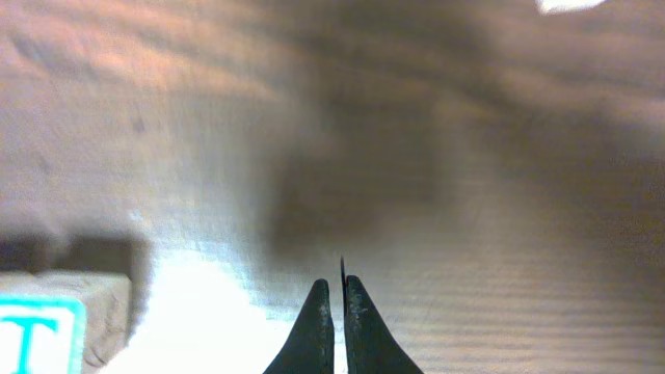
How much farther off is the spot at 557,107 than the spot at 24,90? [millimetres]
22 millimeters

